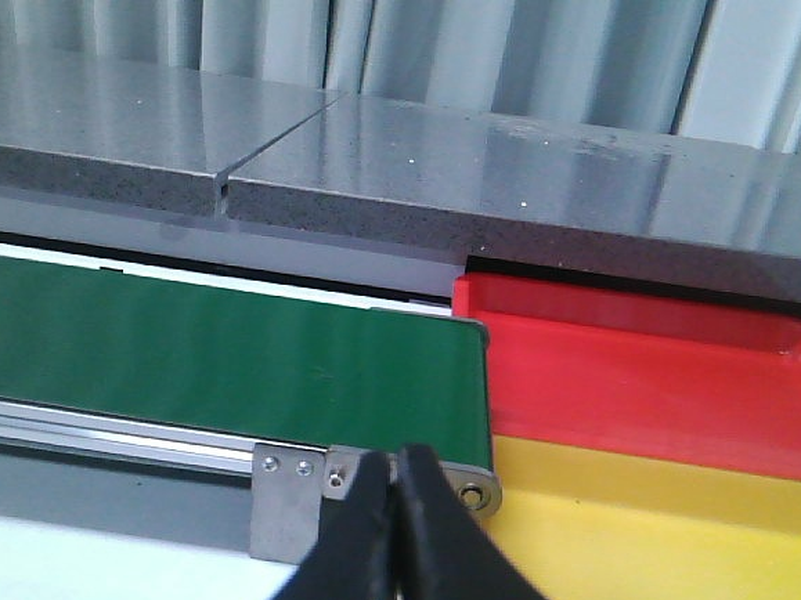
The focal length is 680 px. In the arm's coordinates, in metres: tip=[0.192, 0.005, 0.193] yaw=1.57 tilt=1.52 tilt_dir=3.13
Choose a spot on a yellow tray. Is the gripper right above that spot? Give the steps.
Yellow tray: at (657, 567)
Going straight down, the gripper lands: below the image
Offset right in the image ≈ 0.151 m
Offset up in the image ≈ 0.181 m
Image right, in the arm's axes = (cos(yaw), sin(yaw)) = (cos(1.57), sin(1.57)) = (0.001, 1.000)
Image up, in the arm's axes = (-sin(yaw), cos(yaw)) = (-1.000, 0.001)
Move = offset right · image right + offset up · image up = 0.151 · (0.001, 1.000) + 0.181 · (-1.000, 0.001) = (-0.181, 0.151) m
Goal = tip + move = (0.192, 0.005) + (-0.181, 0.151) = (0.011, 0.156) m
Distance to move = √((-0.181)² + 0.151²) = 0.236 m
Lined up (within 0.02 m)? 0.236 ≥ 0.02, so no
